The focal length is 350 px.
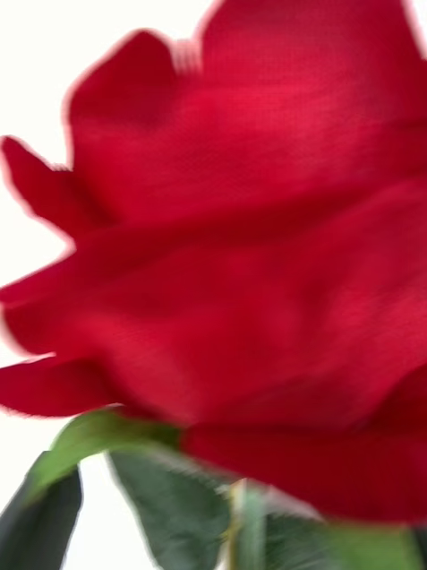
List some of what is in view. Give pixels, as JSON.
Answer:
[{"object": "red flower", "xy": [248, 267]}]

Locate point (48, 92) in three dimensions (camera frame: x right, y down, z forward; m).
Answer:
(-0.048, -0.056, 0.101)

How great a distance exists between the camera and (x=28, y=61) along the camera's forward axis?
0.330 feet

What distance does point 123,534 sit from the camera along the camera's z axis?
0.395 feet

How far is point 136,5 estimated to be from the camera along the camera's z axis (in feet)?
0.31

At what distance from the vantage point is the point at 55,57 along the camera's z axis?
10.0cm

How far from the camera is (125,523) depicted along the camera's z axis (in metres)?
0.12

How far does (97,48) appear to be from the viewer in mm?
99

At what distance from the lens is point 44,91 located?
101mm

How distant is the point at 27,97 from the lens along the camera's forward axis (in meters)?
0.10
